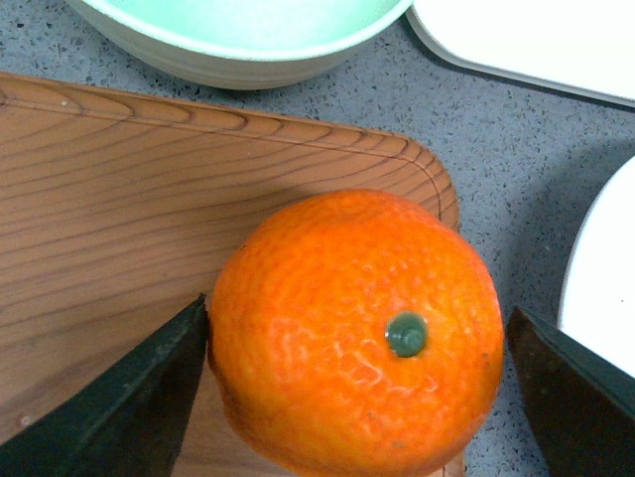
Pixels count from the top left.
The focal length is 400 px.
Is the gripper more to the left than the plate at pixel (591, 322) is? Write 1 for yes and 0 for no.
1
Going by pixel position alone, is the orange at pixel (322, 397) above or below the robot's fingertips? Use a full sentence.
The orange at pixel (322, 397) appears below the robot's fingertips in the image.
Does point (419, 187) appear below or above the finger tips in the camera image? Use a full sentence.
In the camera image, point (419, 187) is above the finger tips.
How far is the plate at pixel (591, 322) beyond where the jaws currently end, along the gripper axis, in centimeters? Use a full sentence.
The plate at pixel (591, 322) lies ahead of the gripper tips, along the gripper axis, by 5.1cm.
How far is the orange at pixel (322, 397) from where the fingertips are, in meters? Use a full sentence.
From the end effector fingertips to the orange at pixel (322, 397) it is 0.033m.
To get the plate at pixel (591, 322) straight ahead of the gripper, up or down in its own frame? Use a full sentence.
In the gripper's own frame, pointing straight at the plate at pixel (591, 322) requires the gripper to move down.
